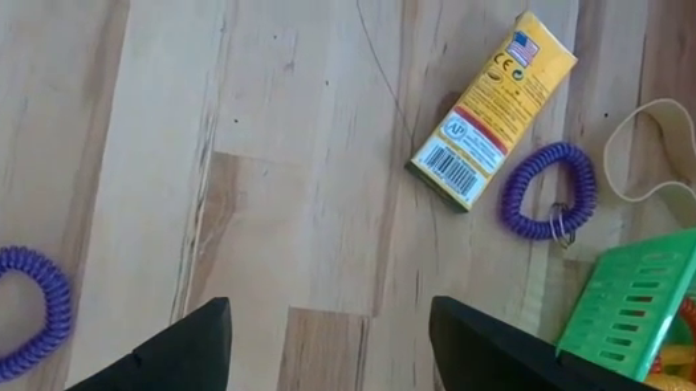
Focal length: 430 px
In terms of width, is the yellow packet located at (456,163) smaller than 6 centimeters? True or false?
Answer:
True.
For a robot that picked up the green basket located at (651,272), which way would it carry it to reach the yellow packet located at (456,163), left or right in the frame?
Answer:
left
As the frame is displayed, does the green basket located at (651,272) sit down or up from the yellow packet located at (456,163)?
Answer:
down
